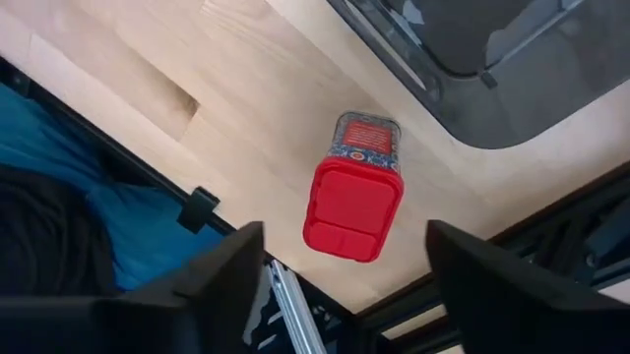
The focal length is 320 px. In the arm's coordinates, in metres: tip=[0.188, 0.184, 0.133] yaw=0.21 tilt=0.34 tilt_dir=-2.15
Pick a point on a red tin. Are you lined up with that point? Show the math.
Red tin: at (351, 200)
Spot straight below the gripper: (380, 98)
Offset right in the image ≈ -0.006 m
Offset up in the image ≈ -0.028 m
Image right, in the arm's axes = (cos(yaw), sin(yaw)) = (cos(0.21), sin(0.21)) = (0.978, 0.208)
Image up, in the arm's axes = (-sin(yaw), cos(yaw)) = (-0.208, 0.978)
Move = offset right · image right + offset up · image up = -0.006 · (0.978, 0.208) + (-0.028) · (-0.208, 0.978) = (0.000, -0.029) m
Goal = tip + move = (0.188, 0.184) + (0.000, -0.029) = (0.188, 0.155) m
Distance to move = √(0.000² + (-0.029)²) = 0.029 m
Lined up (within 0.02 m)? 0.029 ≥ 0.02, so no
